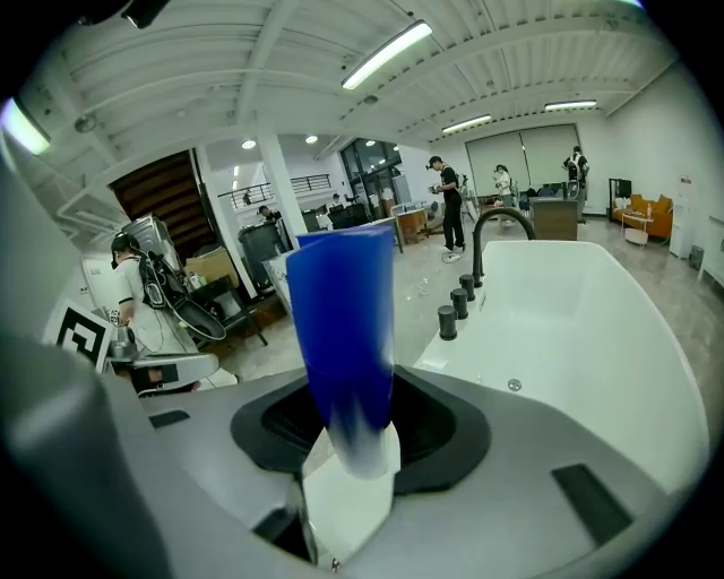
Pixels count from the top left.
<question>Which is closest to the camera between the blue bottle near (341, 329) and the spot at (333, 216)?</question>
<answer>That's the blue bottle near (341, 329).</answer>
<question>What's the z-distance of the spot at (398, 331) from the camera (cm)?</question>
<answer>133.9 cm from the camera.</answer>
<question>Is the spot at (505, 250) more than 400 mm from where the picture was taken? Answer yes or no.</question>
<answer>Yes.</answer>
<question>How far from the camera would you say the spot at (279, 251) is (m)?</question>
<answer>2.010 m, roughly.</answer>
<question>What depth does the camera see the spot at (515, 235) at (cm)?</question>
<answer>Roughly 263.0 cm.</answer>
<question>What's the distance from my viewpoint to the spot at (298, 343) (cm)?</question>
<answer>157.5 cm, roughly.</answer>
